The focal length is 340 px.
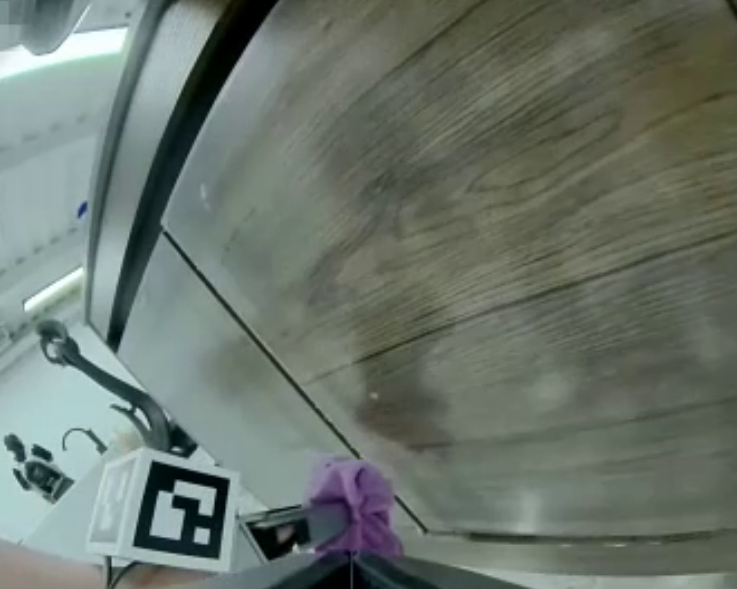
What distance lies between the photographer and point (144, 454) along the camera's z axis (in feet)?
0.50

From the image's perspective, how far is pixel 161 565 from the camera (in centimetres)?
12.7

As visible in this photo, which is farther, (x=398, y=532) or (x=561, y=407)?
(x=398, y=532)

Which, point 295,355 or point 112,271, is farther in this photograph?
point 112,271

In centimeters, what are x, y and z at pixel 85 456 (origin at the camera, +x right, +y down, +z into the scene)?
(-355.7, 180.3, 307.9)

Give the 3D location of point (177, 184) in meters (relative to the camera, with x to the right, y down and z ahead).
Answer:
(-0.147, -0.094, 0.251)

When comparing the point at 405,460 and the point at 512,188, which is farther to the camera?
the point at 405,460

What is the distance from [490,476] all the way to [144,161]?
388 mm

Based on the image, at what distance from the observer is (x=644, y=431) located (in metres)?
0.17

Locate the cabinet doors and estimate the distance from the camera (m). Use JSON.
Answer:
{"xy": [528, 239], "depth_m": 0.162}

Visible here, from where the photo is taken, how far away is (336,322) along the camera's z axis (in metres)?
0.25

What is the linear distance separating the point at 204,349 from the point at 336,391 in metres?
0.17

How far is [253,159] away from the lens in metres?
0.21

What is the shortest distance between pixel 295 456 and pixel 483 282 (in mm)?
332

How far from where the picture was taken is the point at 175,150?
234 millimetres

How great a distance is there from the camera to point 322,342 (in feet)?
0.87

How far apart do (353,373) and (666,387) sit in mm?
215

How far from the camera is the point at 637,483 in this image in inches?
7.14
